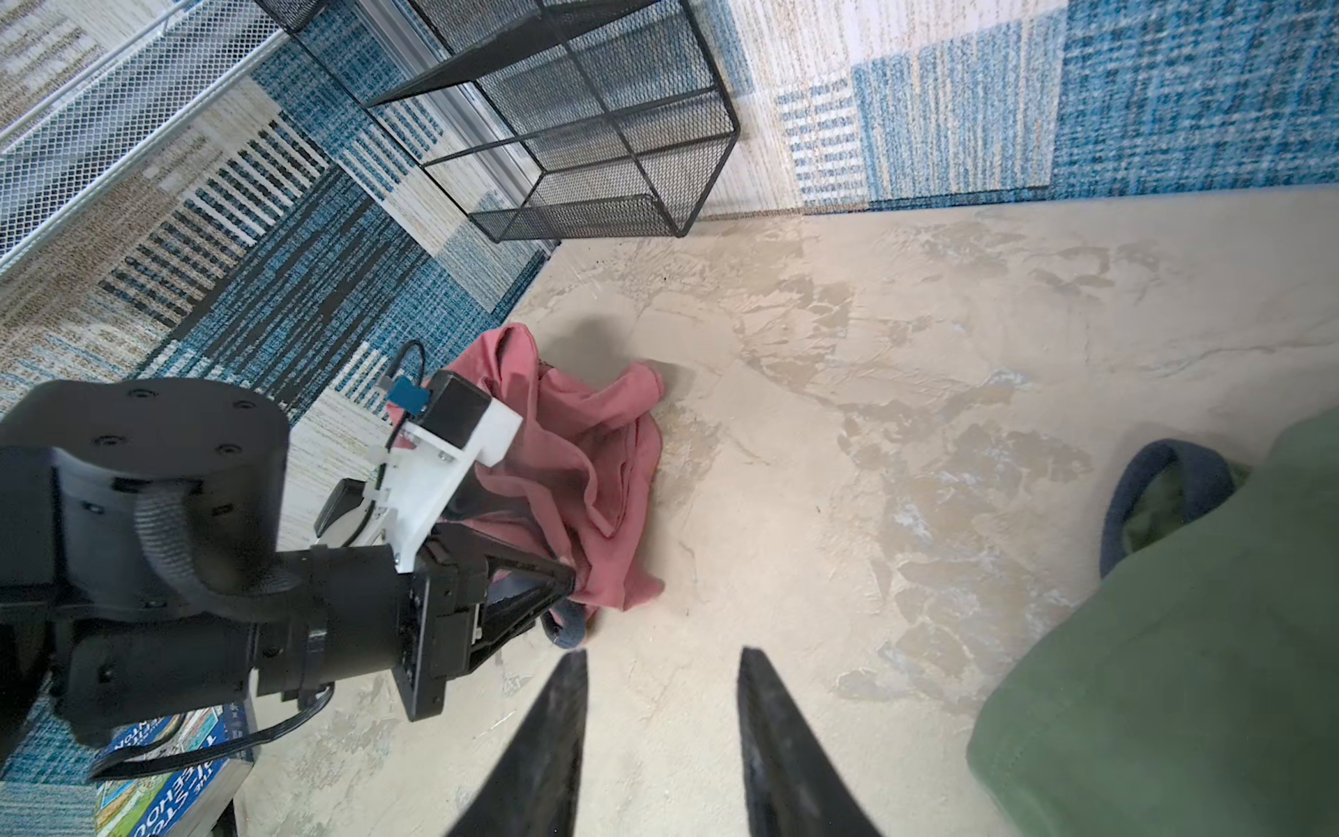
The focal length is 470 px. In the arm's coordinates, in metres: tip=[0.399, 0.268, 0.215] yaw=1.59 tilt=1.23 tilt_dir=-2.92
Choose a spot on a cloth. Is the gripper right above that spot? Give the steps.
Cloth: at (1160, 722)
Where the gripper would land: (853, 773)
Gap right in the picture ≈ 0.110 m
Gap up in the picture ≈ 0.004 m
Picture right, in the arm's axes = (cos(yaw), sin(yaw)) = (cos(1.59), sin(1.59)) = (-0.019, 1.000)
Picture up, in the arm's axes = (-sin(yaw), cos(yaw)) = (-1.000, -0.019)
Move = gap right × picture right + gap up × picture up = 0.110 × (-0.019, 1.000) + 0.004 × (-1.000, -0.019) = (-0.006, 0.110) m
Target = tip + move = (0.399, 0.268) + (-0.006, 0.110) = (0.393, 0.378) m
Distance to move = √((-0.006)² + 0.110²) = 0.110 m
Lined up (within 0.02 m)? 0.110 ≥ 0.02, so no
